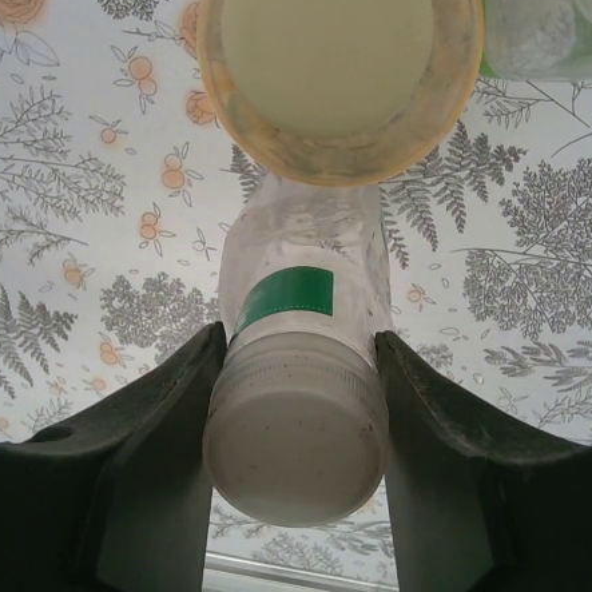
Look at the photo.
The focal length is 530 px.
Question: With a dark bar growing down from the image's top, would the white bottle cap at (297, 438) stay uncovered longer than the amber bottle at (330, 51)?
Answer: yes

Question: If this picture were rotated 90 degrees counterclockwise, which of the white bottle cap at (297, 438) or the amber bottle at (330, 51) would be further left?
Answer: the amber bottle

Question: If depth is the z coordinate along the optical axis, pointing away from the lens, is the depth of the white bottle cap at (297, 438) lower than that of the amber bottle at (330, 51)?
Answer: no

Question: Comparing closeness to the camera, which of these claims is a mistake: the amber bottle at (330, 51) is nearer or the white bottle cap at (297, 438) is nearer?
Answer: the white bottle cap is nearer

